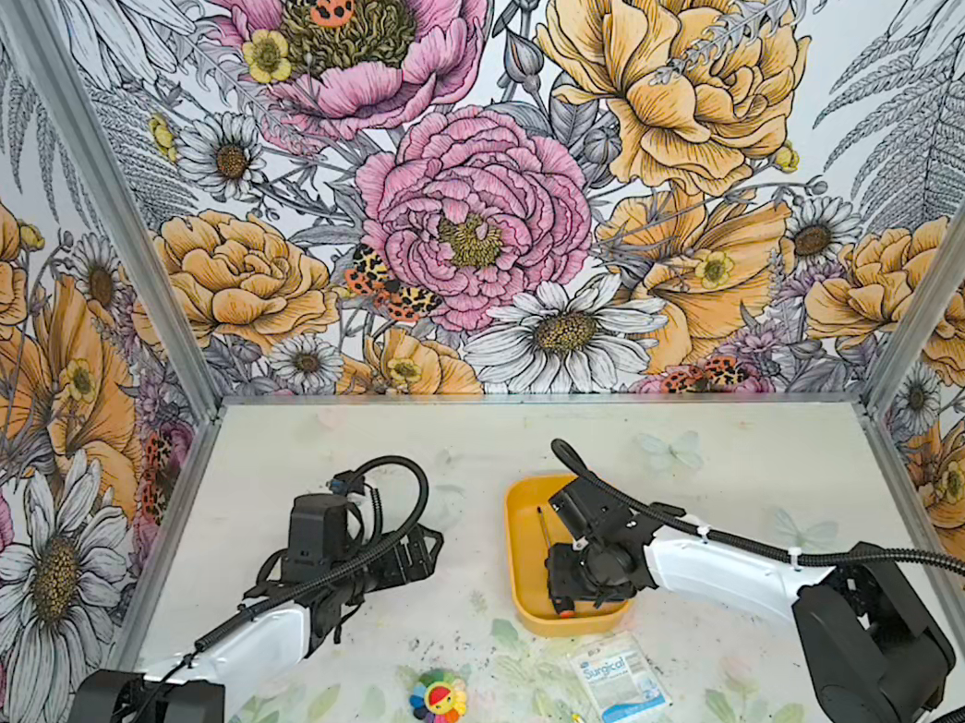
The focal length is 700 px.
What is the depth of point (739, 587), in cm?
59.9
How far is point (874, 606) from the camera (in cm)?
56.8
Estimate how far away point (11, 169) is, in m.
0.790
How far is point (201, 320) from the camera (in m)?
1.148
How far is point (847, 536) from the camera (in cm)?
106.4
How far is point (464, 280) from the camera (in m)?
1.092
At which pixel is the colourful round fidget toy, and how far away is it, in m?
(438, 699), 0.880 m
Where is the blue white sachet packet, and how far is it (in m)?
(621, 689), 0.905 m
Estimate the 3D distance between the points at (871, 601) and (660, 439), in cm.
64.4
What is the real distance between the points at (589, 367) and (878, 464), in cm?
51.0
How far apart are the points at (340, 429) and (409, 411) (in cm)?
12.4
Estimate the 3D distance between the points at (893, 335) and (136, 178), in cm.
119.1
